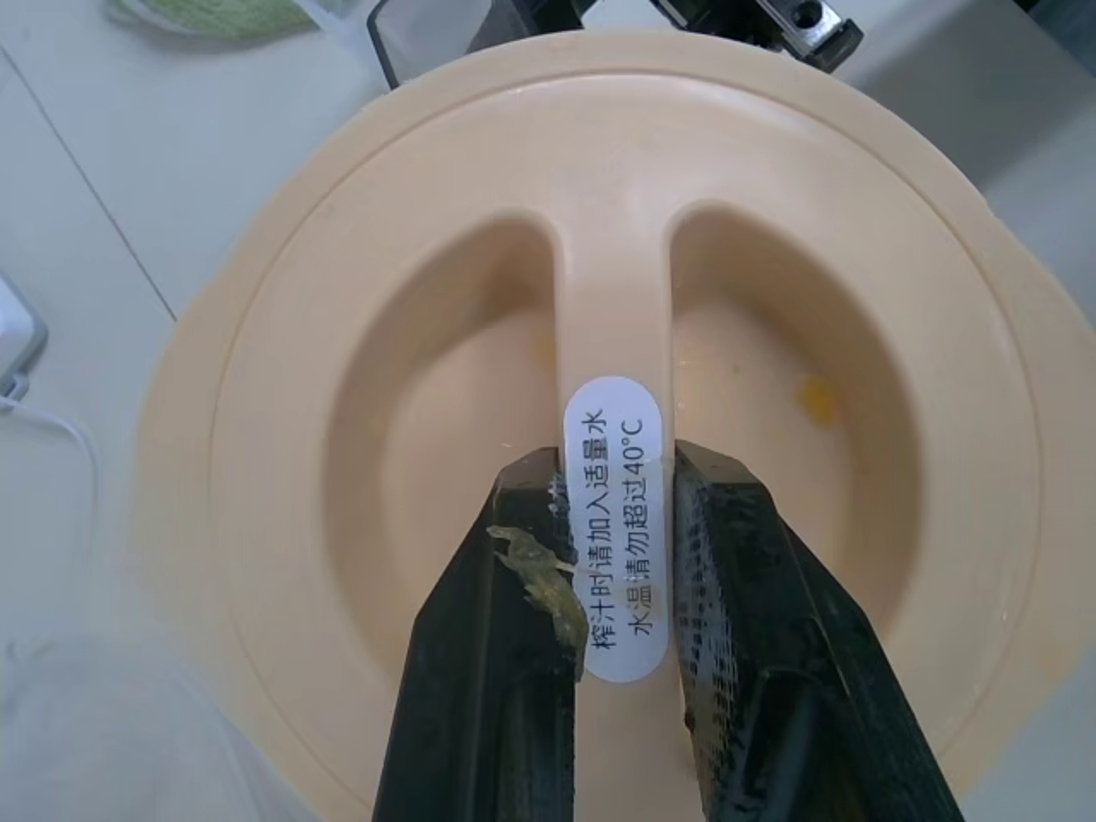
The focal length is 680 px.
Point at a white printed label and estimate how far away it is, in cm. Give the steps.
Location: (610, 418)
Endpoints: (610, 377), (624, 681)
Size in pixels = √((624 − 610)² + (681 − 377)²) = 304 px
Real size ≈ 4.3 cm
Distance = focal length × real size / size in pixels = 680 × 4.3 / 304 = 9.6 cm
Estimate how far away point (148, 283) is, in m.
0.357
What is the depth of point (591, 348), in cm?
9.5
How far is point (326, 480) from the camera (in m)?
0.102
